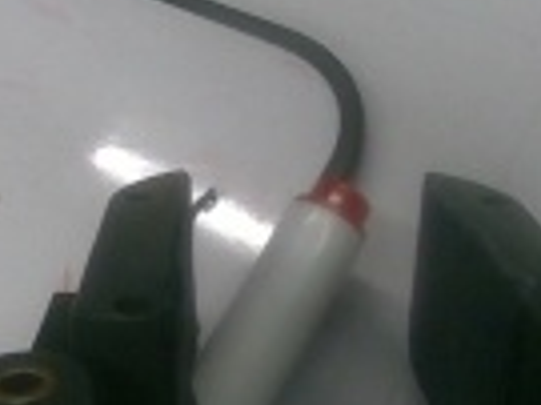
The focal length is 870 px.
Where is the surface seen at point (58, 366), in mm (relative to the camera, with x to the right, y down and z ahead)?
(-17, 13, 69)

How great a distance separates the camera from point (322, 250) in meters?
0.12

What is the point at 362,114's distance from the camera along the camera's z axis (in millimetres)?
130

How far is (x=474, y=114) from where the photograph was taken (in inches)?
5.20

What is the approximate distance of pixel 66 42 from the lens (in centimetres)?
14.4

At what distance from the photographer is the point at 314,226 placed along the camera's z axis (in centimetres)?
11.7

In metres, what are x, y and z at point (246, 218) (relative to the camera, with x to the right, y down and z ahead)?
(-0.004, 0.002, 0.123)

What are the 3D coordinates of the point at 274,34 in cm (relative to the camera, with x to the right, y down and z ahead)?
(0.0, -2.7, 13.9)

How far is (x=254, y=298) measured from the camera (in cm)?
11.2

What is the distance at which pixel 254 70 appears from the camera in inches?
5.37

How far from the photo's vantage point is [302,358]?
4.57 inches

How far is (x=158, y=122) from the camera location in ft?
0.44
